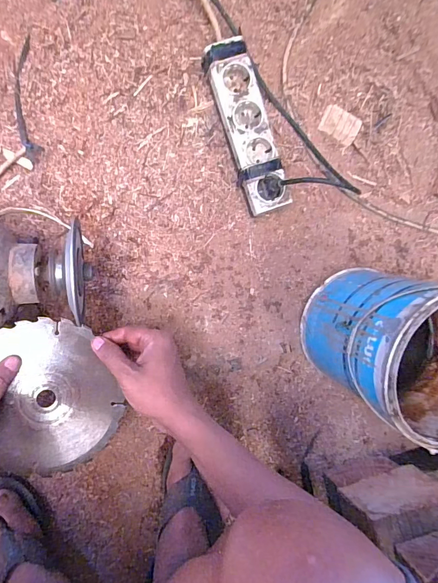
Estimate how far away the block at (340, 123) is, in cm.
60.6
